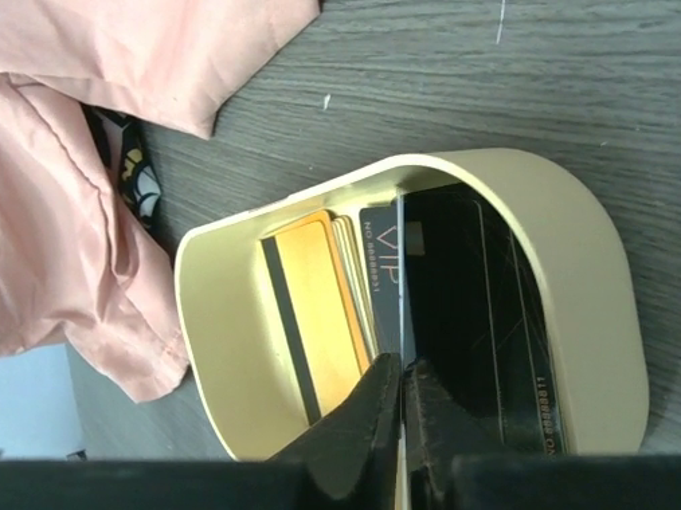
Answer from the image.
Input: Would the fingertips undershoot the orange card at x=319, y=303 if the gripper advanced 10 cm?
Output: No
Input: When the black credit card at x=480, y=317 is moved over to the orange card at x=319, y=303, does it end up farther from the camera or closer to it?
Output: farther
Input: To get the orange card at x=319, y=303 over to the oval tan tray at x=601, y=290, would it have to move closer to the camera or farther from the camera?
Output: closer
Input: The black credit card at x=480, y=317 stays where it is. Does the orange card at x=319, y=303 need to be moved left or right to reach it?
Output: right
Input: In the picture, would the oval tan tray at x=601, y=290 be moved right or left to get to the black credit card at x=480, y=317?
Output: left
